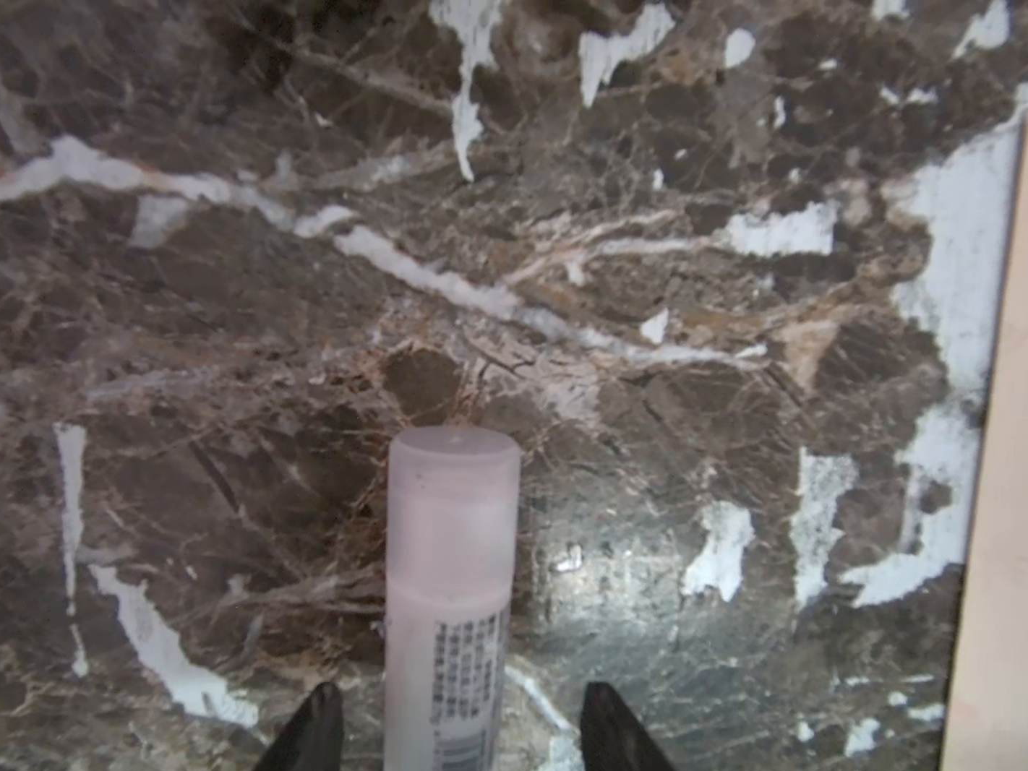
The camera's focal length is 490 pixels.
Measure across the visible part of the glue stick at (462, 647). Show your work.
True size ≈ 2.3 cm
Edges: (385, 644), (506, 649)
Apparent size = √((506 − 385)² + (649 − 644)²) = 121 px
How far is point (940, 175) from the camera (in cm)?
10.1
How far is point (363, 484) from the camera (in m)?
0.107
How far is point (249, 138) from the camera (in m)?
0.092
